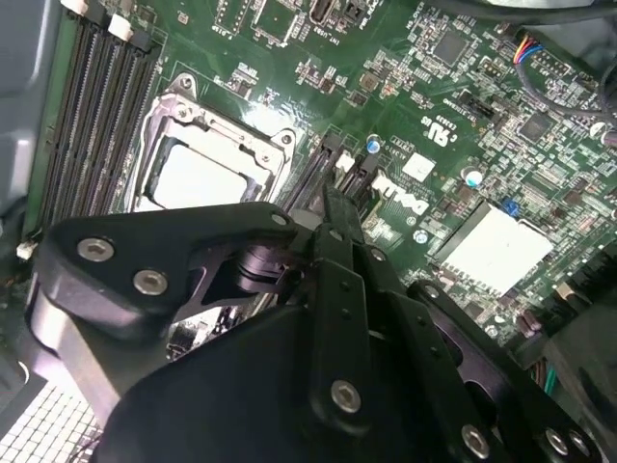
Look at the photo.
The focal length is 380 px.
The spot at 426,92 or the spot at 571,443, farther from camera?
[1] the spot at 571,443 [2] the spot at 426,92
2
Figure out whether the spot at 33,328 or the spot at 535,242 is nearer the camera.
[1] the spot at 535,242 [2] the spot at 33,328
2
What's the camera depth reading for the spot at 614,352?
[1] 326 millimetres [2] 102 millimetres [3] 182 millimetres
3
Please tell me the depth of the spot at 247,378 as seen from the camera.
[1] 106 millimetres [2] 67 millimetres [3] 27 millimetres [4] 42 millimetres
2
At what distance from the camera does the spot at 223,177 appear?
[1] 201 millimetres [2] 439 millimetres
1
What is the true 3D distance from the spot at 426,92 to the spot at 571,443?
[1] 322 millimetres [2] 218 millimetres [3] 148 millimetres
3
